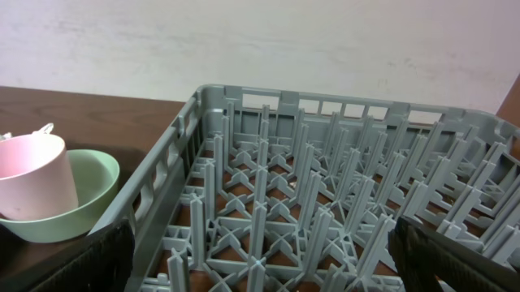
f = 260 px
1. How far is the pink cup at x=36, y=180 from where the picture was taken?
around 9.2in
